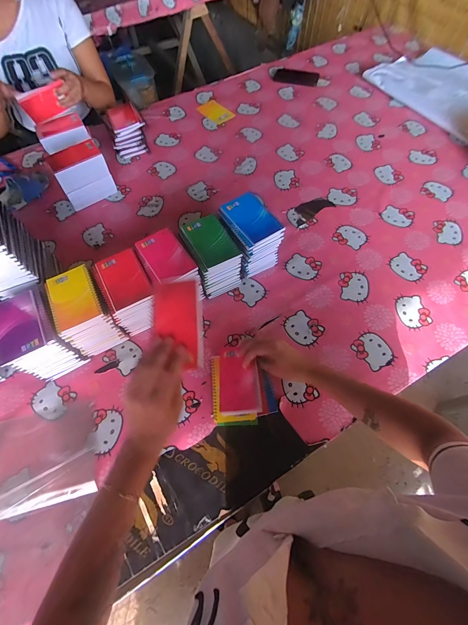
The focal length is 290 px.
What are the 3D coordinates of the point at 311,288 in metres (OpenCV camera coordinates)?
(0.189, -0.059, 0.706)

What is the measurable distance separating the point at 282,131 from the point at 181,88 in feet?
5.711

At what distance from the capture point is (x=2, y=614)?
1.488 feet

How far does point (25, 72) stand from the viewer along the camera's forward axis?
35.89 inches

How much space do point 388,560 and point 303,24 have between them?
8.179ft

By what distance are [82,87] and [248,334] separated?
35.75 inches

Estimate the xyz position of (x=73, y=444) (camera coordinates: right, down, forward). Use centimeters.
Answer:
(-32.2, 26.6, 57.7)

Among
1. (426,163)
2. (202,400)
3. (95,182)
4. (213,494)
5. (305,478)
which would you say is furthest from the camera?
(305,478)

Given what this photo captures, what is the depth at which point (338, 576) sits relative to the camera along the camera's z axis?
0.752 ft

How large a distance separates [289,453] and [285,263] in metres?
0.438

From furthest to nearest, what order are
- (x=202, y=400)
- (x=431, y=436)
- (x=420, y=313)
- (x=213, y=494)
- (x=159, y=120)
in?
(x=159, y=120) > (x=420, y=313) > (x=202, y=400) > (x=213, y=494) > (x=431, y=436)

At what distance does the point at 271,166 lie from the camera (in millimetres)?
905

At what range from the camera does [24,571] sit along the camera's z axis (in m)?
0.471

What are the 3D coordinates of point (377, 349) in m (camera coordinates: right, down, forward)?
(0.319, 0.082, 0.638)

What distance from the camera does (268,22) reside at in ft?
6.148

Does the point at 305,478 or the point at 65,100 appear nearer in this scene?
the point at 65,100

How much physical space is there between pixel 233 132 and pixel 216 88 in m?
0.286

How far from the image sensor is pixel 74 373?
623 millimetres

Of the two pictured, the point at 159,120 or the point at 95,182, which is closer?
the point at 95,182

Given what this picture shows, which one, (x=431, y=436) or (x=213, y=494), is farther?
(x=213, y=494)

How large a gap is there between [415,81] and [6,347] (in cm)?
154.8

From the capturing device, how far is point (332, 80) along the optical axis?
1.124 meters

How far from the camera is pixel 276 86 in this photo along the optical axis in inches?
43.39
